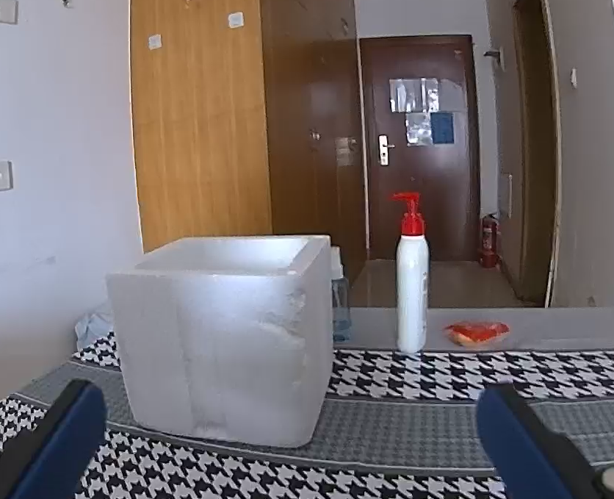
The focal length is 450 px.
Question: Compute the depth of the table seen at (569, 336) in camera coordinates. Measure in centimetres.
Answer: around 54.3 cm

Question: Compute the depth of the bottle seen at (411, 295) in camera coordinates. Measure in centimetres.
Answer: around 53.4 cm

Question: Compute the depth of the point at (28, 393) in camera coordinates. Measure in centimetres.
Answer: around 45.5 cm

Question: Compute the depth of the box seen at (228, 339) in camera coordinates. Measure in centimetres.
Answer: around 35.4 cm

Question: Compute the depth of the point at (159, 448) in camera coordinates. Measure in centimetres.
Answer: around 37.0 cm

